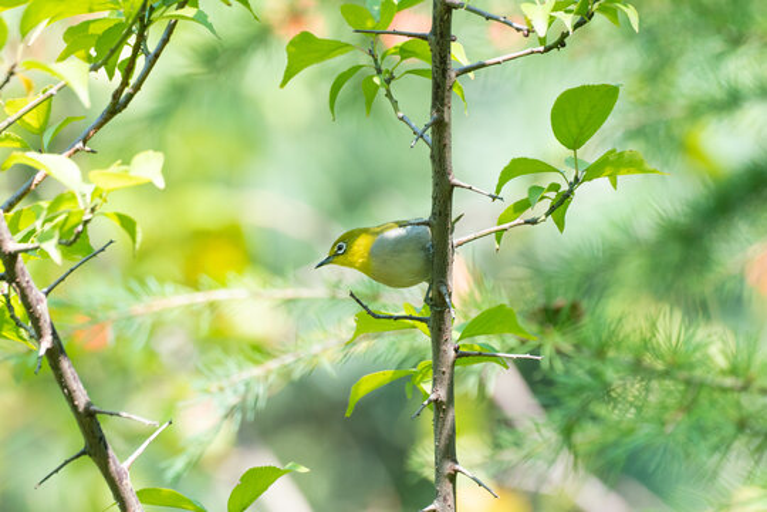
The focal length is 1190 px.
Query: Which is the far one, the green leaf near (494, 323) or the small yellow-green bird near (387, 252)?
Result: That would be the small yellow-green bird.
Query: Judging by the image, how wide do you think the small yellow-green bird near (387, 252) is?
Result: The small yellow-green bird near (387, 252): about 47mm.
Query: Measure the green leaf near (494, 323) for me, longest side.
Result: Around 39mm long.
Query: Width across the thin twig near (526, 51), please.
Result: About 3mm.
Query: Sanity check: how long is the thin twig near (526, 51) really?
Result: 81mm.
